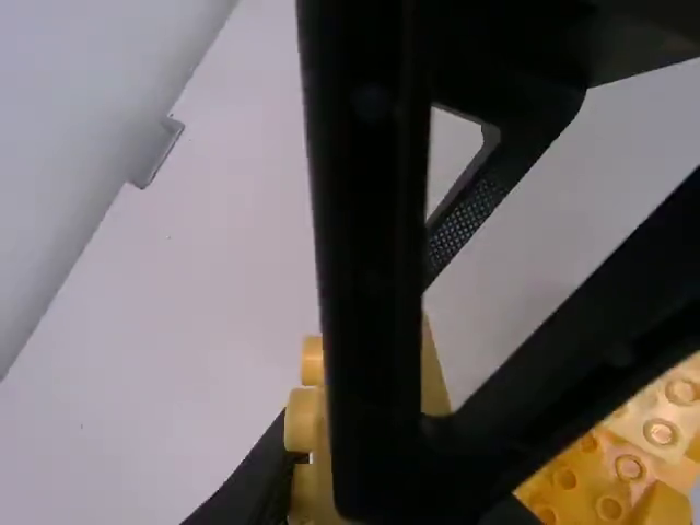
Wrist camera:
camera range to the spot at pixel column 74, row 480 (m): 0.29
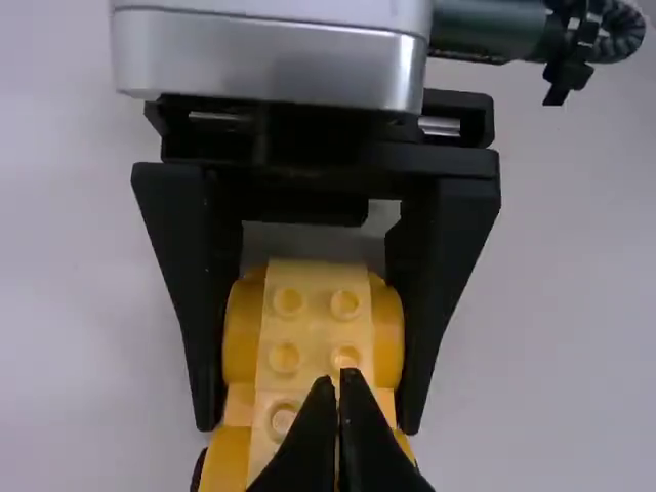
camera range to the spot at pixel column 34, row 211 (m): 0.17
